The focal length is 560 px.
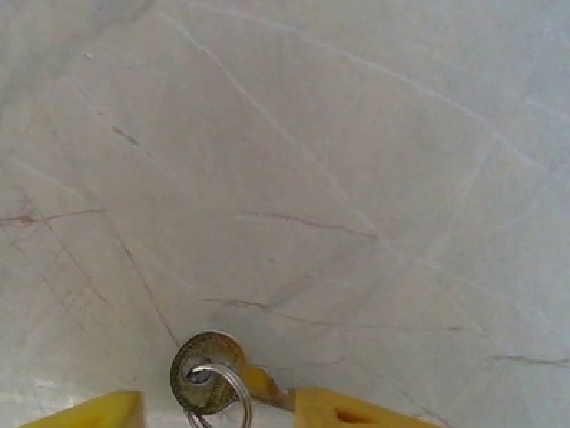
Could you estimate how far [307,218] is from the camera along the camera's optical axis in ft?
0.331

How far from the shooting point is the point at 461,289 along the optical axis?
0.350 ft

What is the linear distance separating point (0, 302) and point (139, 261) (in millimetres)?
27

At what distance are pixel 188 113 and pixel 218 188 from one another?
0.046ft

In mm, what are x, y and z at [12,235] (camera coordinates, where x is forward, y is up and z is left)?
(96, -4, 49)

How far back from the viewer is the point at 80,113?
9.3 centimetres

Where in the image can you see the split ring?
[219, 405]

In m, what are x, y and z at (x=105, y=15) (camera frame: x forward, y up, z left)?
(0.090, 0.033, 0.030)

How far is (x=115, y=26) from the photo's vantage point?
0.298 feet

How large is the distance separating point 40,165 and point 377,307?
0.215 feet

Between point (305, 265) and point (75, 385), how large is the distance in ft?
0.161

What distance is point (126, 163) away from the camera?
95 millimetres

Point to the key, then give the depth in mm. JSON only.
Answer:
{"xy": [205, 371], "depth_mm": 102}

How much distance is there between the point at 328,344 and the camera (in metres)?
0.106

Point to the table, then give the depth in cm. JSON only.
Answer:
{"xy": [189, 79], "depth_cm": 9.4}

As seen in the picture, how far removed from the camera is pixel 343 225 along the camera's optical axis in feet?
0.334

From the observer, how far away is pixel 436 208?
10.3cm
